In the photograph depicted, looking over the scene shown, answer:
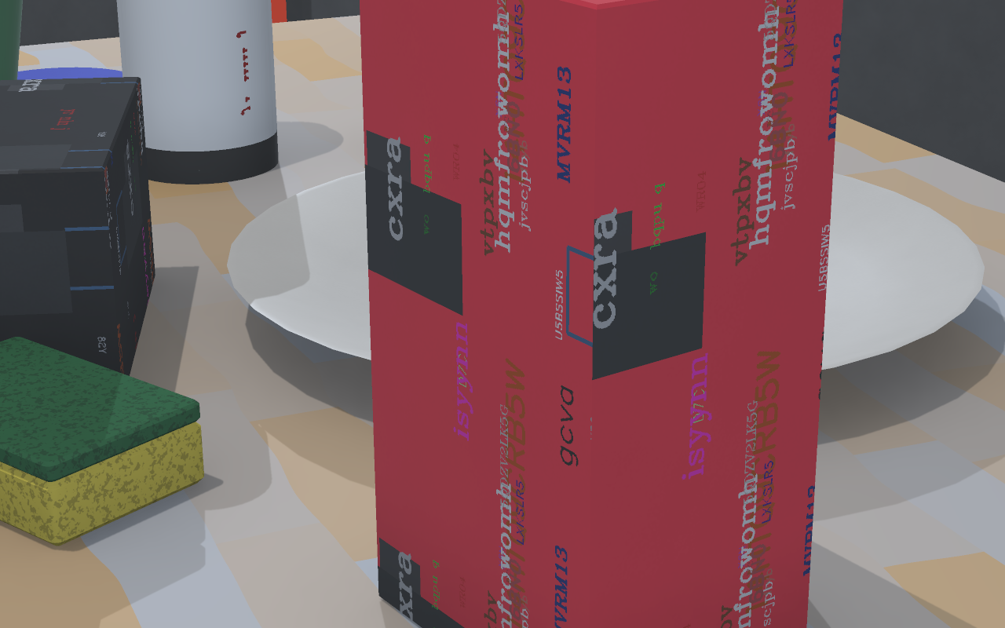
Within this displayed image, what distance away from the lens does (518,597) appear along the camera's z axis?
1.407 ft

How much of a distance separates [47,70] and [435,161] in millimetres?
656

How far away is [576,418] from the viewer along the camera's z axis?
39.5 centimetres

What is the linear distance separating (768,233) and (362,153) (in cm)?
49.3

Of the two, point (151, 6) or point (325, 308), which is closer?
point (325, 308)

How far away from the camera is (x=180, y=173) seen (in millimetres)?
832

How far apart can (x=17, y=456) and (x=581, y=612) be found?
180mm

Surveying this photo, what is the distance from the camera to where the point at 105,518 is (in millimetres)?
521

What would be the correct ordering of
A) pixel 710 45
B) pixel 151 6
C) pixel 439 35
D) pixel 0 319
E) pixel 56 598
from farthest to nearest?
pixel 151 6, pixel 0 319, pixel 56 598, pixel 439 35, pixel 710 45

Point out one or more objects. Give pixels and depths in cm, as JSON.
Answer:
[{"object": "sponge", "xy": [86, 443], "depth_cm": 51.4}]

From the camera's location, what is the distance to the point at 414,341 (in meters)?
0.443

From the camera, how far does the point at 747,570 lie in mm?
433

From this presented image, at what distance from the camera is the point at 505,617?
435 millimetres

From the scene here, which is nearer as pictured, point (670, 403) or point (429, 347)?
point (670, 403)

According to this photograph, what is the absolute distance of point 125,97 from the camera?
661mm

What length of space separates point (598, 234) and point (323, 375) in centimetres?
26.3

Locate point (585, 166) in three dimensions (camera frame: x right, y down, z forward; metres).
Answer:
(0.016, -0.029, 0.374)

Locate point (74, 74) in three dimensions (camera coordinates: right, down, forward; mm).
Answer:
(-229, -128, 1013)
